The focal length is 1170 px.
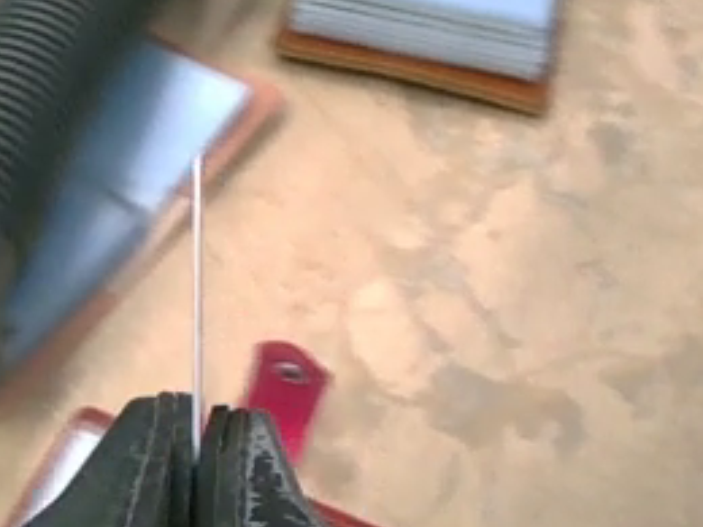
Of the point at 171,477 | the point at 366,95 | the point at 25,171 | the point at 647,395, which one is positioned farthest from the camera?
the point at 366,95

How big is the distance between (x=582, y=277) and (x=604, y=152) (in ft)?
0.19

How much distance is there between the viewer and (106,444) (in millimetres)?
121

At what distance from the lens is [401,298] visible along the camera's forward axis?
374 mm

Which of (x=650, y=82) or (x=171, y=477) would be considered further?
(x=650, y=82)

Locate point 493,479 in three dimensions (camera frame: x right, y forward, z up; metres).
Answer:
(0.040, 0.338, -0.062)

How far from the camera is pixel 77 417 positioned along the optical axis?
0.33 metres

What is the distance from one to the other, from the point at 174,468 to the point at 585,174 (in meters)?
0.32

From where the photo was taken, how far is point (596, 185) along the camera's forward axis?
1.355ft

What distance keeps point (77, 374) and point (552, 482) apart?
0.14 meters

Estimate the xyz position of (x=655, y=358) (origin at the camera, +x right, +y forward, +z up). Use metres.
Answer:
(0.094, 0.371, -0.029)

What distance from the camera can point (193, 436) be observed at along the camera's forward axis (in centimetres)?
12.7

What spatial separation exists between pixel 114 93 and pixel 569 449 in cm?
18.9

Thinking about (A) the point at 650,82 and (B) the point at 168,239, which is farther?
(A) the point at 650,82

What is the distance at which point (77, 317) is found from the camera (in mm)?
352

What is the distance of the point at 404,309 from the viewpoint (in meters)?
0.37

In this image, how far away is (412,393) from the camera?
35.3cm

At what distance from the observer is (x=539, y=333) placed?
37.2cm

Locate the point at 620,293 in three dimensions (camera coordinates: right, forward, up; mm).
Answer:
(86, 386, -9)

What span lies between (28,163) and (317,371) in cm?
9.8

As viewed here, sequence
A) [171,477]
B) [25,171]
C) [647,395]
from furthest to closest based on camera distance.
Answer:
[647,395] > [25,171] > [171,477]

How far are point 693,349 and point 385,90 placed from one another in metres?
0.14
